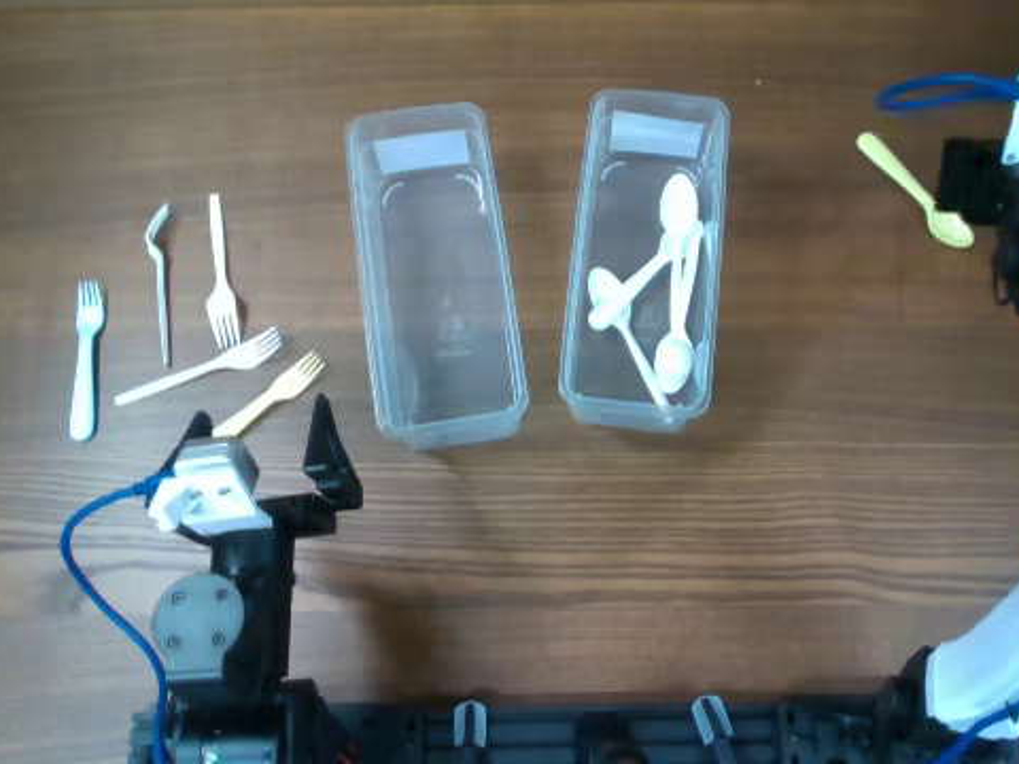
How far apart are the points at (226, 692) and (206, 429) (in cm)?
23.1
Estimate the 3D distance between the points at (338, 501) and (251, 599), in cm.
13.3
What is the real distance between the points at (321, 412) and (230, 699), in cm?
21.1
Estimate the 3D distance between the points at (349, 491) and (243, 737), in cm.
18.1
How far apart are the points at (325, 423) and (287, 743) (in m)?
0.233
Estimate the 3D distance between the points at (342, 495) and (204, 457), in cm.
12.3
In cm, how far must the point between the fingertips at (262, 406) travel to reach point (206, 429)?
5.0
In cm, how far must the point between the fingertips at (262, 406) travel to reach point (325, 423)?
5.5
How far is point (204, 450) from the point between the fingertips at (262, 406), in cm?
5.7
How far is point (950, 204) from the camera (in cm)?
86.3
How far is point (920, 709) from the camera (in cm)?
68.9
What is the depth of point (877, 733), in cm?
74.4
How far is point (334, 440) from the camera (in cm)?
74.4
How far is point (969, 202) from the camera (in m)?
0.832
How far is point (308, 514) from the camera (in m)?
0.691
